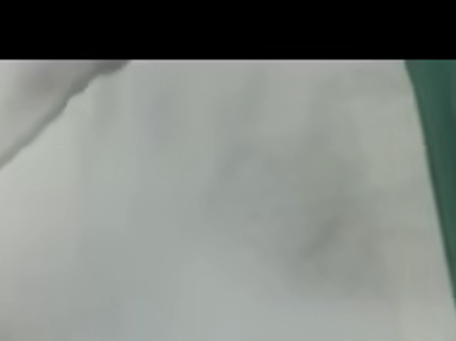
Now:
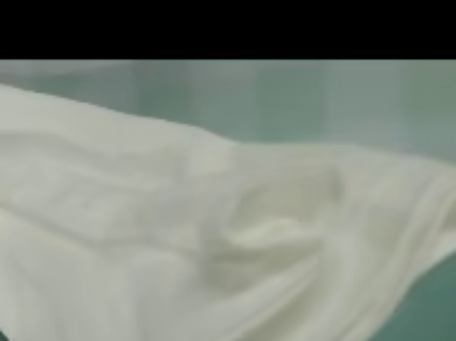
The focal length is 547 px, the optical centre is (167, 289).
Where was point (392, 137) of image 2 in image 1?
out of view
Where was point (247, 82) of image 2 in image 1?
out of view
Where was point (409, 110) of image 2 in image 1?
out of view
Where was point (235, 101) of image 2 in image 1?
out of view
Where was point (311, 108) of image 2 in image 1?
out of view
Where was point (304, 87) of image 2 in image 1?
out of view
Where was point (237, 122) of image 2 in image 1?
out of view
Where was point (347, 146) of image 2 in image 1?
out of view
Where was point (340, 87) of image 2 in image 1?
out of view
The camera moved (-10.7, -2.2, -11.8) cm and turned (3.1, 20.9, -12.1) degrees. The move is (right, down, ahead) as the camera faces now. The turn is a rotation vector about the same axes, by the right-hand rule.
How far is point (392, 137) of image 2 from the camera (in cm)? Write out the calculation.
Same point in image 1: out of view, so can't triangulate
Estimated depth ≈ 29.8 cm
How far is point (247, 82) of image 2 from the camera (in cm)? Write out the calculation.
Same point in image 1: out of view, so can't triangulate
Estimated depth ≈ 32.7 cm
